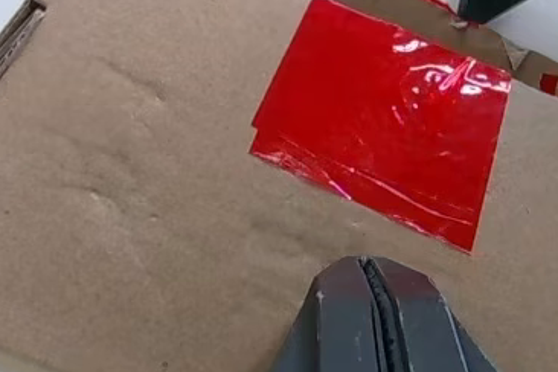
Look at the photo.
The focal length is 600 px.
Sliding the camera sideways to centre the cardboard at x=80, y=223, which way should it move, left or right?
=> Left.
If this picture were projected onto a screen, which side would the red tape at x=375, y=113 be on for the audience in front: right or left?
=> Right.
